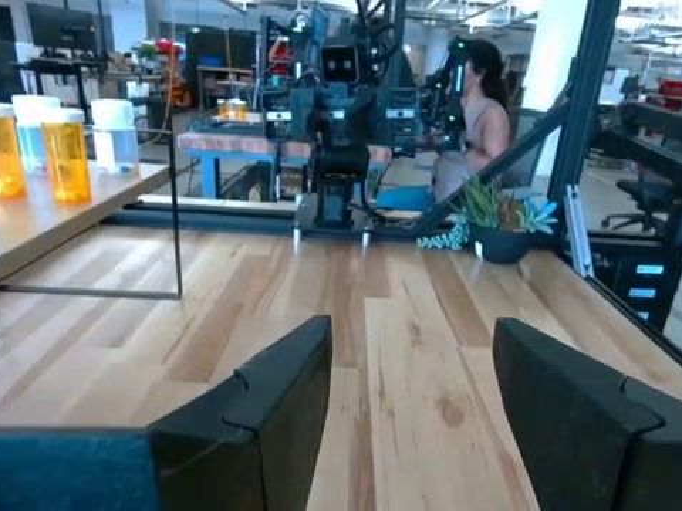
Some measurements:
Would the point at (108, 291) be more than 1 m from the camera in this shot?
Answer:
no
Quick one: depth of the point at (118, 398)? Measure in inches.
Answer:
about 14.5 in
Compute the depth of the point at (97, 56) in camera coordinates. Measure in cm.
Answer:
about 430.7 cm
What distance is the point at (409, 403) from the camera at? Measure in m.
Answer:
about 0.372 m
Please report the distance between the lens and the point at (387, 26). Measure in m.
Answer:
about 0.583 m
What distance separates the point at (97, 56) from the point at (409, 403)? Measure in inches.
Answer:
about 193.4 in
